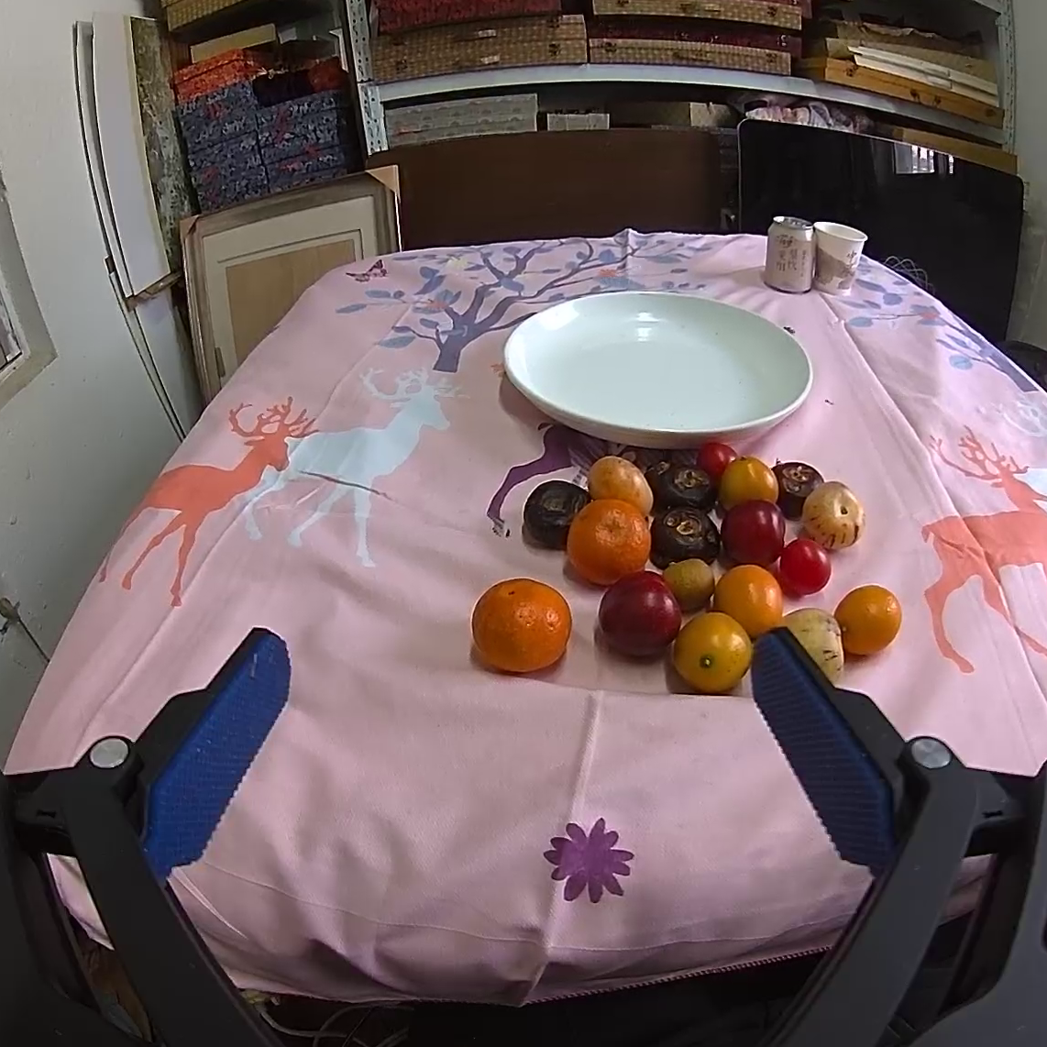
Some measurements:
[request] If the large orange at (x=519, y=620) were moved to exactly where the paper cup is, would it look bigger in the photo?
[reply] no
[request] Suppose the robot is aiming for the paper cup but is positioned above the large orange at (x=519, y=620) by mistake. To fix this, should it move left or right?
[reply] right
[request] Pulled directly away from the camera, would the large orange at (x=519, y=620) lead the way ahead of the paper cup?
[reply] no
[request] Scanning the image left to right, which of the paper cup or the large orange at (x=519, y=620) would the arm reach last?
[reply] the paper cup
